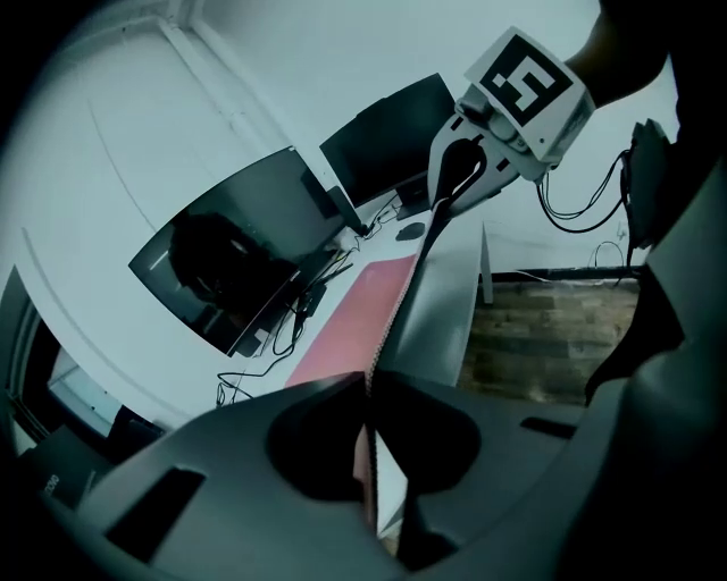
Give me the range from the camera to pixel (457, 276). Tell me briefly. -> Roughly 32.6 centimeters from the viewpoint.
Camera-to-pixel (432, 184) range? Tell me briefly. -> 17.1 centimeters or so.
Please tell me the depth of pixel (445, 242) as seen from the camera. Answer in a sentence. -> Its depth is about 41.5 centimeters.
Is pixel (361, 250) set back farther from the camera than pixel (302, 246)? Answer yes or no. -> yes
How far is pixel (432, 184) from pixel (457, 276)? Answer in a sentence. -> I get 21.3 centimeters.
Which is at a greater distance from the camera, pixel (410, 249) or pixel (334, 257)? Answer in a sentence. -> My answer is pixel (334, 257).
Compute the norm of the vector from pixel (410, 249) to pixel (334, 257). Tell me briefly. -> About 38.9 centimeters apart.
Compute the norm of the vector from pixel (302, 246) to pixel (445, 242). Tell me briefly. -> Around 44.0 centimeters, point to point.
